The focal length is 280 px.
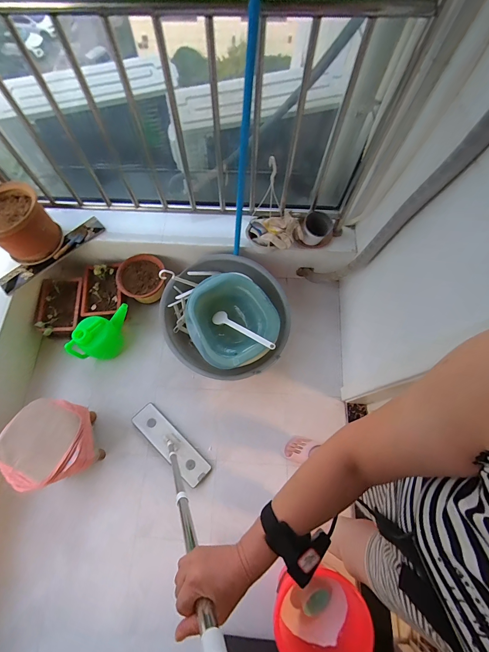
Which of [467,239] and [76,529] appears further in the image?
[76,529]

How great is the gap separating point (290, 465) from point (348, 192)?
1.122 meters

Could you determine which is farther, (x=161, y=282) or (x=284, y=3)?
(x=161, y=282)

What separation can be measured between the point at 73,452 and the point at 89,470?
289 millimetres

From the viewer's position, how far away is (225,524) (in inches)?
40.81

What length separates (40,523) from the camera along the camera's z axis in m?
1.104

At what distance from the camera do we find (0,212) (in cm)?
108.6

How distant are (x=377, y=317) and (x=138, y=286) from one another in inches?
39.76

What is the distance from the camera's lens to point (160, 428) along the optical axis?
3.886 ft

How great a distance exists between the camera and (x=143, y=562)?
110.6cm

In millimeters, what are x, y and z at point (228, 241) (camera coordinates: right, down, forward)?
(-85, -400, 1386)

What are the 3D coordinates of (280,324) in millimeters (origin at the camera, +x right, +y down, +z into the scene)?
(141, -1, 1187)

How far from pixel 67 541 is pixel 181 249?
135.8cm

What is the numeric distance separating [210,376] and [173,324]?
28.7cm

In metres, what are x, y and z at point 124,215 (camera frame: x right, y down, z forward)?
(-0.540, -0.491, 1.273)

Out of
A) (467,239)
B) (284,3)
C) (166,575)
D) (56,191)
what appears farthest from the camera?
(56,191)

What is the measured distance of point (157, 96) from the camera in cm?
145.7

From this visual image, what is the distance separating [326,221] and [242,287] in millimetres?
447

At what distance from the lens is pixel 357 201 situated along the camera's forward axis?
1194mm

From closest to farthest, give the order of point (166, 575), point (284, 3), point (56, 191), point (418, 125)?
point (284, 3) → point (418, 125) → point (166, 575) → point (56, 191)

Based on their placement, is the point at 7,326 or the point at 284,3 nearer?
the point at 284,3

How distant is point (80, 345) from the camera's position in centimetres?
116.1

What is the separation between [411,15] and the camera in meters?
0.653
